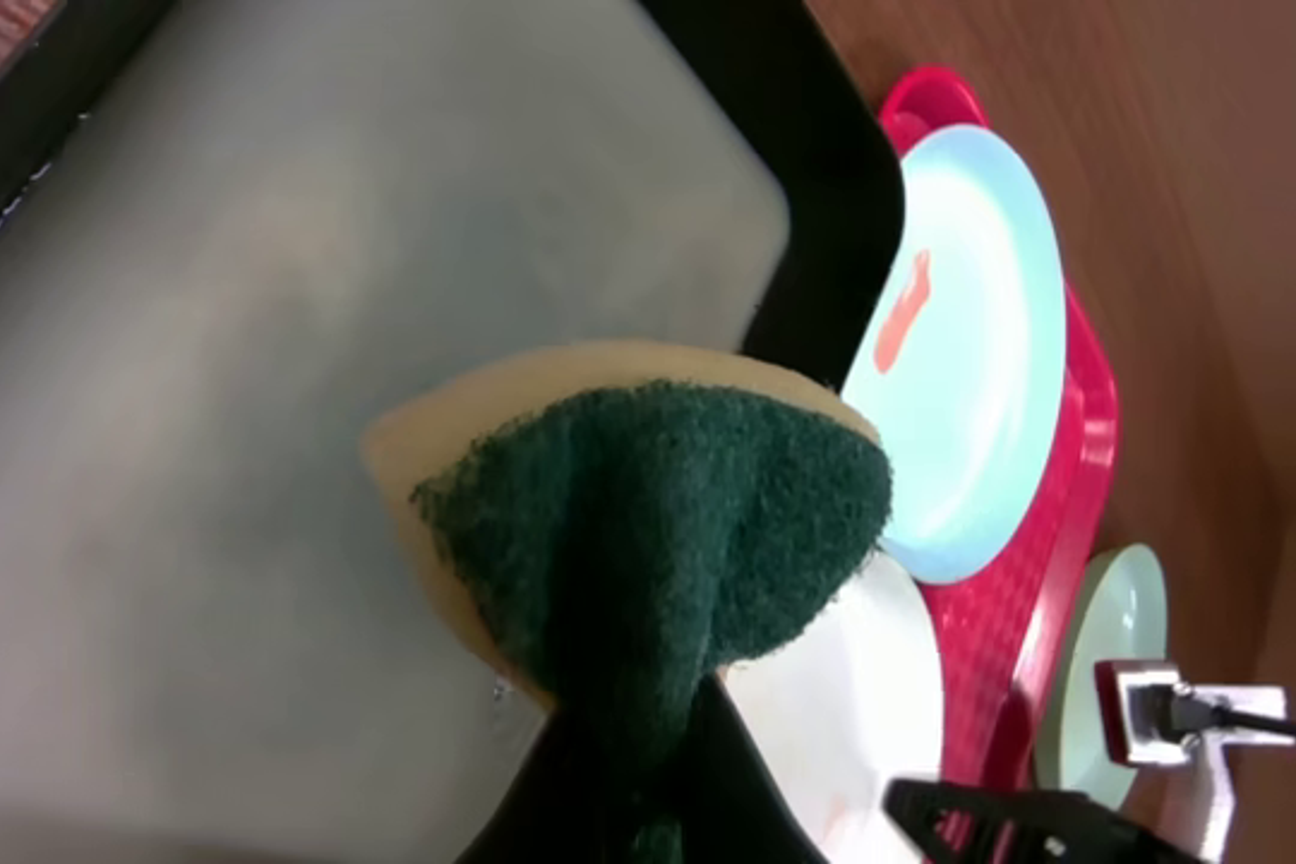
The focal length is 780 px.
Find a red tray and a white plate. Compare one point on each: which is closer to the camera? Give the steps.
Red tray: at (997, 613), depth ≈ 40.7 cm
White plate: at (954, 394), depth ≈ 35.3 cm
Depths: 35.3 < 40.7
Answer: white plate
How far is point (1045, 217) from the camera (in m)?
0.36
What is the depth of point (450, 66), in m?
0.18
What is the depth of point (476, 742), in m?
0.21
